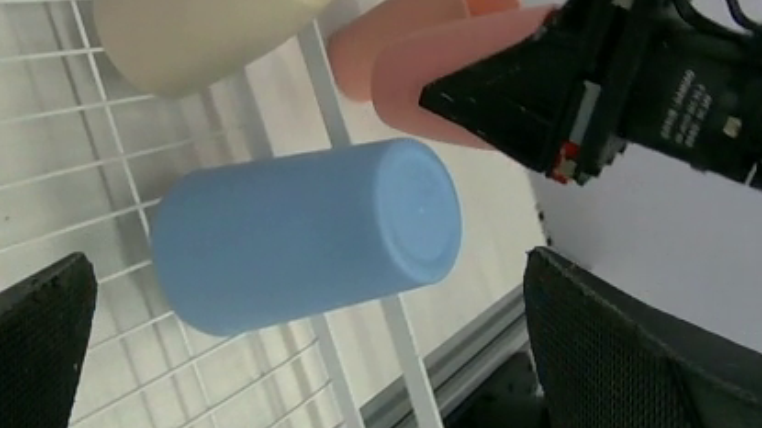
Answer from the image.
Which is it in the photo: is the pink cup at x=437, y=52 to the left or to the right of the blue cup at x=274, y=241?
Answer:
right
Which direction in the image, down or up, should the pink cup at x=437, y=52 be moved toward the blue cup at x=274, y=241?
Answer:
down
Hey, quick question: would the blue cup at x=274, y=241 be too wide for the gripper if the fingers open to 50 mm? (yes/no)
Answer:
yes
